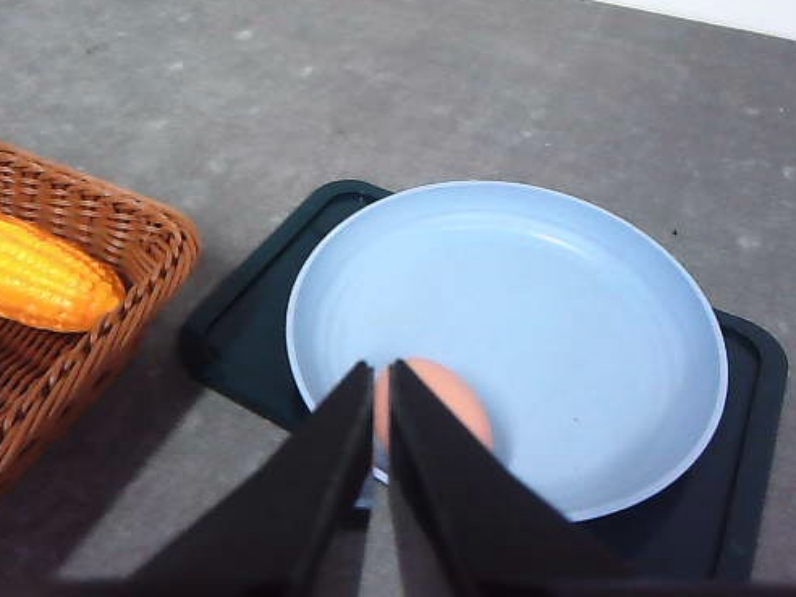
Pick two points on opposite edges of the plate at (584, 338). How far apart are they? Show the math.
Actual size ≈ 19.6 cm
Edge pixels: (316, 249), (718, 420)
Apparent size = √((718 - 316)² + (420 - 249)²) = 437 px
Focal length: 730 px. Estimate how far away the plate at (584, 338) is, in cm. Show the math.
Distance from the camera = focal length · actual size / apparent size = 730 · 19.6 / 437 = 32.7 cm
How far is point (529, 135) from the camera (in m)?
0.51
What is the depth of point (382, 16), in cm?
64.3
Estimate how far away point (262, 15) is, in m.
0.64
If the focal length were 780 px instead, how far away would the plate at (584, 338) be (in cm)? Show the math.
Distance from the camera = focal length · actual size / apparent size = 780 · 19.6 / 437 = 35.0 cm
